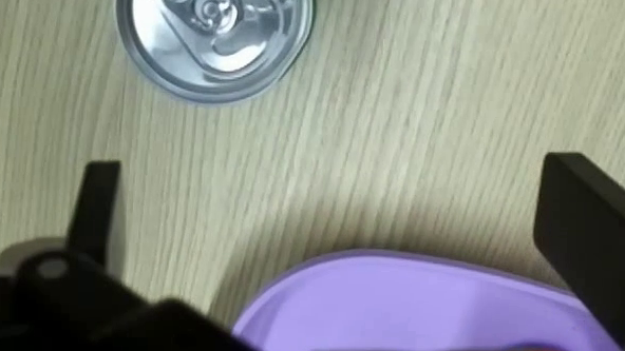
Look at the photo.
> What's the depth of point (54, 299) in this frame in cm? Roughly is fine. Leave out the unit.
11
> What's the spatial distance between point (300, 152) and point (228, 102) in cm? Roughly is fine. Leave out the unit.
12
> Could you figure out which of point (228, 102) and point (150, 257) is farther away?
point (150, 257)
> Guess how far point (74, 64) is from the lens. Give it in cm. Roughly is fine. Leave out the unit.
31
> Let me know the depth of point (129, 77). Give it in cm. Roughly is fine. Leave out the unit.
32
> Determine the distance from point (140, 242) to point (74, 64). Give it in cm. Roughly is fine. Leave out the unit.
9
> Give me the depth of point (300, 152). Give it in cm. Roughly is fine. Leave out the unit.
33
